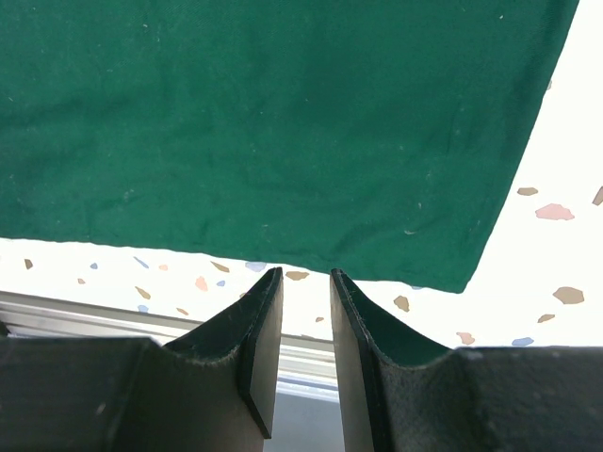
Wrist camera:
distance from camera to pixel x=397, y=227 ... 22.4 cm
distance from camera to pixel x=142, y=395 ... 3.4 cm
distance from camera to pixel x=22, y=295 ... 38.7 cm
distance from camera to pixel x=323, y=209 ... 23.0 cm
